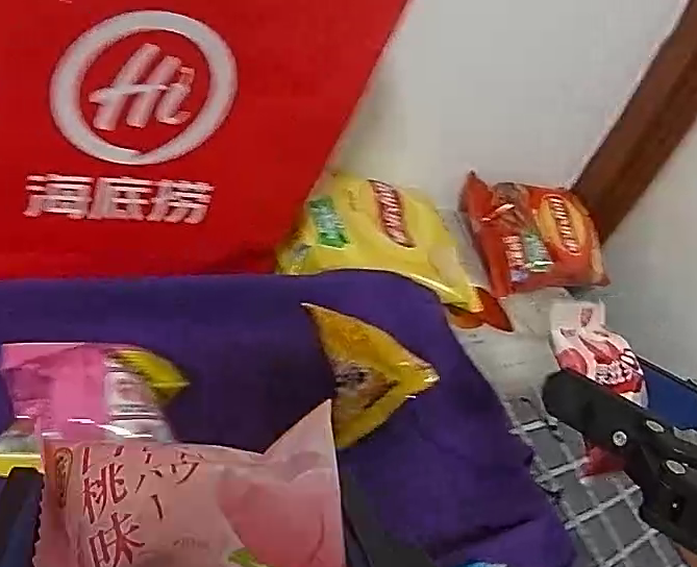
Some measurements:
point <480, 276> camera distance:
24 inches.
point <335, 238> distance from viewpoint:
18 inches.
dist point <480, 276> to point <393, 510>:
12 inches.
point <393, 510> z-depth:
14 inches.
